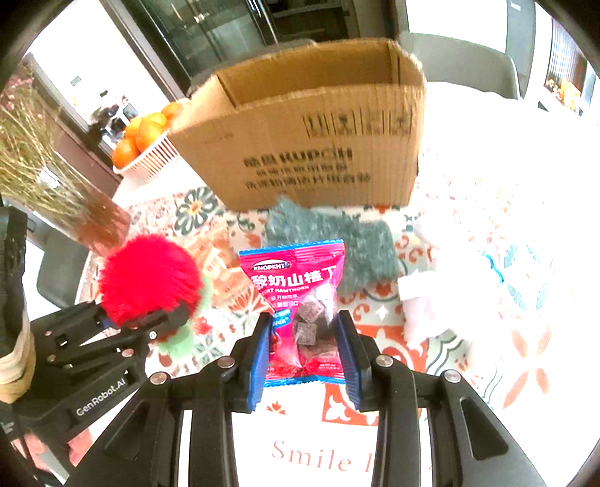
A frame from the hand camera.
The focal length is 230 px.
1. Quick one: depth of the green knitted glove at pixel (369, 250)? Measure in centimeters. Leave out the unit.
20.6
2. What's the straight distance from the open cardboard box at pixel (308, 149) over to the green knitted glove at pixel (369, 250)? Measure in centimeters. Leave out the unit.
10.5
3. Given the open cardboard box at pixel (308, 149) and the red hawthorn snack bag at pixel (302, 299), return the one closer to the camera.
red hawthorn snack bag
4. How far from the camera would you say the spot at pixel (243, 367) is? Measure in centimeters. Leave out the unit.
7.5
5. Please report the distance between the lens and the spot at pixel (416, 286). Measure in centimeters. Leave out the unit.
16.0
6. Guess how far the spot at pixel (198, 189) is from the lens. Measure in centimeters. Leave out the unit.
35.2
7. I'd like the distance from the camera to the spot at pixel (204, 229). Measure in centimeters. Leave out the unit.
31.0
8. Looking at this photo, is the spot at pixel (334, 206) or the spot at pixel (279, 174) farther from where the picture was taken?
spot at pixel (334, 206)
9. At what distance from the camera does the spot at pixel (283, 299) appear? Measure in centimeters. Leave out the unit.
10.6
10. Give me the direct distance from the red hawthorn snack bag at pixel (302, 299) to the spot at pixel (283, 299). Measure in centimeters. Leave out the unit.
0.9
